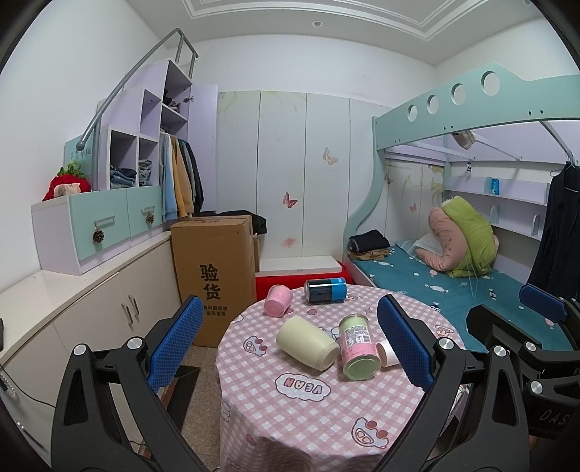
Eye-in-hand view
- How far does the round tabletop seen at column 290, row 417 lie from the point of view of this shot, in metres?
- 0.26 metres
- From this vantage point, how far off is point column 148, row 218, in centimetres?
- 105 centimetres
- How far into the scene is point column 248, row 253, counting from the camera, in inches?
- 50 inches
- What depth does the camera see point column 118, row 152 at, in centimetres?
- 89 centimetres
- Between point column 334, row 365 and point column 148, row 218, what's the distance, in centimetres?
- 115 centimetres
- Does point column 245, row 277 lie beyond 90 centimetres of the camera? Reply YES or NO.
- YES
